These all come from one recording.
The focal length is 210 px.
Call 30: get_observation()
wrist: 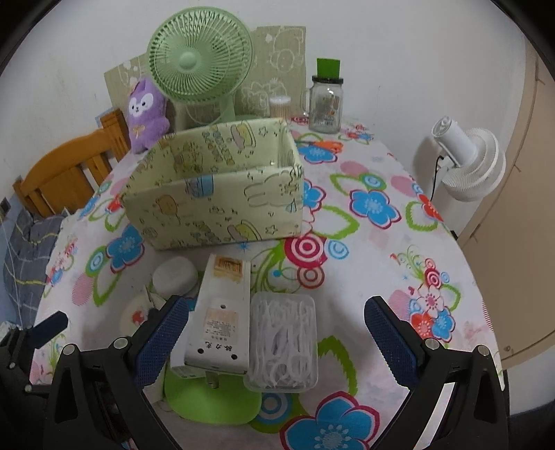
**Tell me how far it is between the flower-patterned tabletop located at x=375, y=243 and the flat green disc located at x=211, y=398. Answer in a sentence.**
The vector from the flower-patterned tabletop located at x=375, y=243 to the flat green disc located at x=211, y=398 has a length of 0.245 m.

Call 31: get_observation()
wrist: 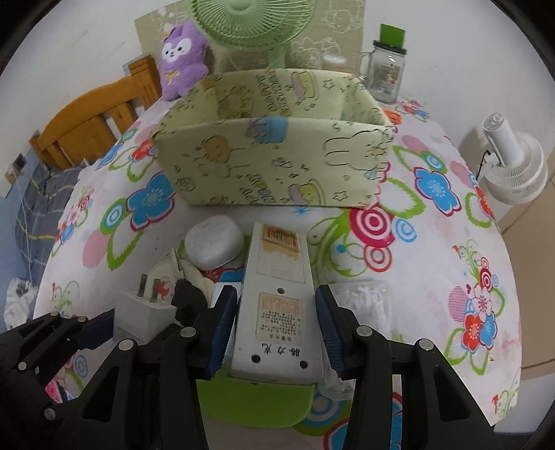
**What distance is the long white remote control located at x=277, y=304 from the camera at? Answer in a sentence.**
The estimated depth of the long white remote control located at x=277, y=304 from the camera is 0.110 m.

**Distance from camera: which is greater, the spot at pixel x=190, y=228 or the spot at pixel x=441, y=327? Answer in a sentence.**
Comparing how far the spot at pixel x=190, y=228 and the spot at pixel x=441, y=327 are from the camera, the farther is the spot at pixel x=190, y=228.

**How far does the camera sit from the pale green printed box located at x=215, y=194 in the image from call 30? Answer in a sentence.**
The pale green printed box located at x=215, y=194 in the image from call 30 lies at roughly 0.190 m from the camera.

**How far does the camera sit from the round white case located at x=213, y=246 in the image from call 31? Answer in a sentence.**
The camera is separated from the round white case located at x=213, y=246 in the image from call 31 by 0.174 m.

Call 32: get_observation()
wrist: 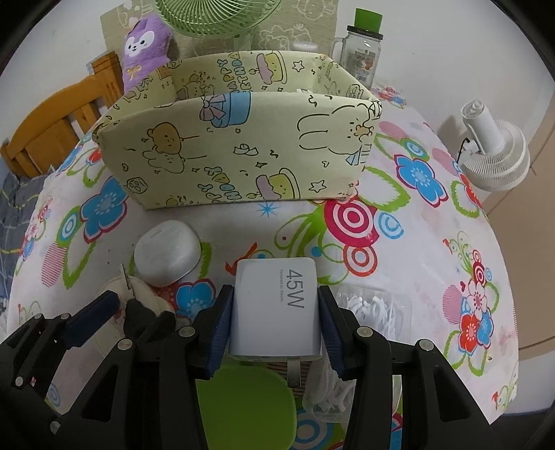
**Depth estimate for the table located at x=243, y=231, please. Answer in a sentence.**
From the lens, the table located at x=243, y=231 is about 0.167 m away.

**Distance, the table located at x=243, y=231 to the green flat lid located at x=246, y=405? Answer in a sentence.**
The distance of the table located at x=243, y=231 from the green flat lid located at x=246, y=405 is about 0.128 m.

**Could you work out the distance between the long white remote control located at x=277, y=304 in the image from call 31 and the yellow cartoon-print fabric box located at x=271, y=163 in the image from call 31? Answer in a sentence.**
The distance from the long white remote control located at x=277, y=304 in the image from call 31 to the yellow cartoon-print fabric box located at x=271, y=163 in the image from call 31 is 0.107 m.

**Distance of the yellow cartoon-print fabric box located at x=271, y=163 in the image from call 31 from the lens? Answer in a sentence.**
From the look of it, the yellow cartoon-print fabric box located at x=271, y=163 in the image from call 31 is 0.161 m from the camera.

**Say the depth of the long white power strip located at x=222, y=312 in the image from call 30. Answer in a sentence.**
The long white power strip located at x=222, y=312 in the image from call 30 sits 0.153 m from the camera.

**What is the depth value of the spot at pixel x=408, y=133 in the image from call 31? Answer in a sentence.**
From the lens, the spot at pixel x=408, y=133 in the image from call 31 is about 0.284 m away.

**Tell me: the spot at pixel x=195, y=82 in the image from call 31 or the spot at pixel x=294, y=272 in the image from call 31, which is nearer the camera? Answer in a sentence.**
Measured from the camera, the closer of the spot at pixel x=195, y=82 in the image from call 31 and the spot at pixel x=294, y=272 in the image from call 31 is the spot at pixel x=294, y=272 in the image from call 31.

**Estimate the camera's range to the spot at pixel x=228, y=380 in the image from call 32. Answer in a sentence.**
The spot at pixel x=228, y=380 in the image from call 32 appears at a camera distance of 0.109 m.

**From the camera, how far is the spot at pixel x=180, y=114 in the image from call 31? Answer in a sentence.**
The camera is separated from the spot at pixel x=180, y=114 in the image from call 31 by 0.168 m.

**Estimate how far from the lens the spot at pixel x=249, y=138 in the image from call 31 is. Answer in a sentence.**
In camera coordinates, the spot at pixel x=249, y=138 in the image from call 31 has a depth of 0.139 m.

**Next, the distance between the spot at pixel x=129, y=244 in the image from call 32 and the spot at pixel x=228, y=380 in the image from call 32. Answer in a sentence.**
Between the spot at pixel x=129, y=244 in the image from call 32 and the spot at pixel x=228, y=380 in the image from call 32, the distance is 0.140 m.

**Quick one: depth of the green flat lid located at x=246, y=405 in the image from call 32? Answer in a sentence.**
The depth of the green flat lid located at x=246, y=405 in the image from call 32 is 0.101 m.

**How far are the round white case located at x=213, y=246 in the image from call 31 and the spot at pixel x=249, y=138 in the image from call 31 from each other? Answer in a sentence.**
The distance from the round white case located at x=213, y=246 in the image from call 31 to the spot at pixel x=249, y=138 in the image from call 31 is 0.092 m.

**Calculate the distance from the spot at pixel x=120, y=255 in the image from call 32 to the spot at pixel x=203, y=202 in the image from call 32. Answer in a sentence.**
Measured in 3D, the distance from the spot at pixel x=120, y=255 in the image from call 32 to the spot at pixel x=203, y=202 in the image from call 32 is 0.092 m.

